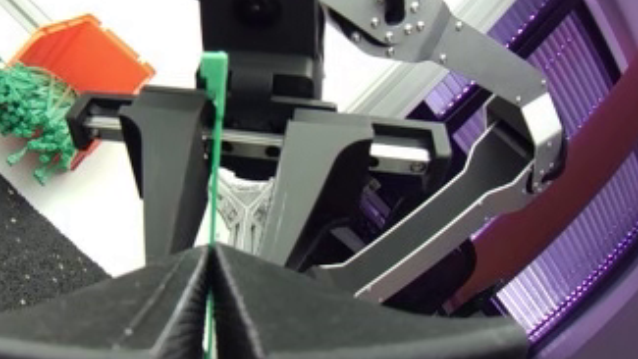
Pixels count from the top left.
1. What's the distance from my viewpoint to the red box, in metres? Not visible? Then just say 'N/A'.
0.575m
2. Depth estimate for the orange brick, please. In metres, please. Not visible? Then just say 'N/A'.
N/A
